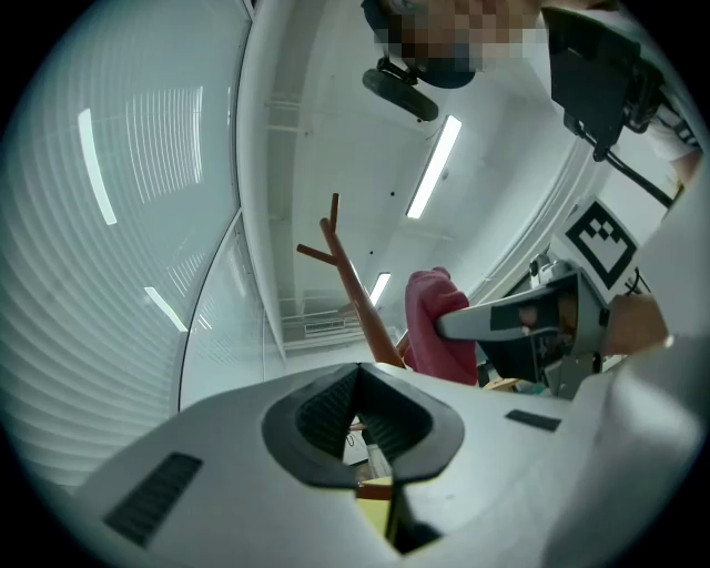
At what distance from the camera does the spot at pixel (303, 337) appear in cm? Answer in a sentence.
That's 314 cm.

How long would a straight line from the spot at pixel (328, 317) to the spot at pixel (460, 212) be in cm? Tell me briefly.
307 cm or so.

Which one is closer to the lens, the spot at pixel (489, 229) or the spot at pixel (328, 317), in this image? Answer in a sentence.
The spot at pixel (489, 229) is the nearer one.

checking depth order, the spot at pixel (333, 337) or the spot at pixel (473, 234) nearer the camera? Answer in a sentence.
That's the spot at pixel (473, 234).

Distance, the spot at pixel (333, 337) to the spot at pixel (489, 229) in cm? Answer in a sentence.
It's about 337 cm.

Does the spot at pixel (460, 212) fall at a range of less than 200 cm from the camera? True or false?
False

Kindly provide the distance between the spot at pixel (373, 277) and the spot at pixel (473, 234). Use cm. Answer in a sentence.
I get 194 cm.

